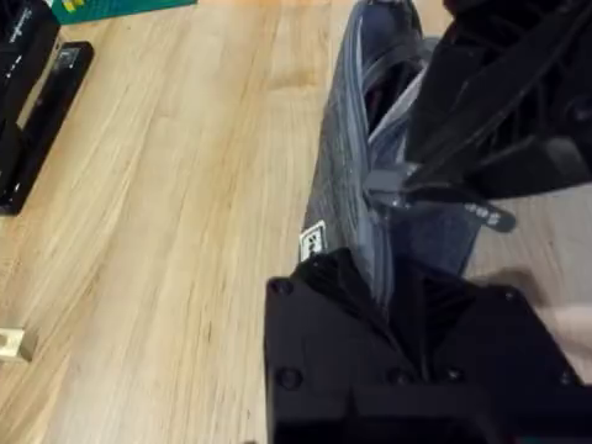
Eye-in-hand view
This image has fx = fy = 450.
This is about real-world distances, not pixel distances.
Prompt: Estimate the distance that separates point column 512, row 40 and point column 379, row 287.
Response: Roughly 94 millimeters.

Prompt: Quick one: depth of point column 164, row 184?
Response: Roughly 318 millimeters.

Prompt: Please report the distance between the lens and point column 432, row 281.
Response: Roughly 164 millimeters.

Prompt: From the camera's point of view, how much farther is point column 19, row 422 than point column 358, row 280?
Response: Roughly 71 millimeters.

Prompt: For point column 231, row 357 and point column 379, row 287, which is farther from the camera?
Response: Point column 231, row 357.

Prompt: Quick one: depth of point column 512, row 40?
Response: Roughly 151 millimeters.

